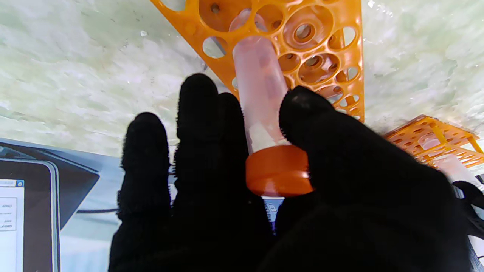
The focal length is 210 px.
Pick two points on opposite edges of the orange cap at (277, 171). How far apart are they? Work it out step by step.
Real size: about 2.3 cm
Opposite edges: (273, 146), (281, 196)
Apparent size = sqrt((281 - 273)^2 + (196 - 146)^2) = 51 px
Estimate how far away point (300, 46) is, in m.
0.14
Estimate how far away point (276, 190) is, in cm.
9.0
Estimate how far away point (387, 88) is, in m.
0.26
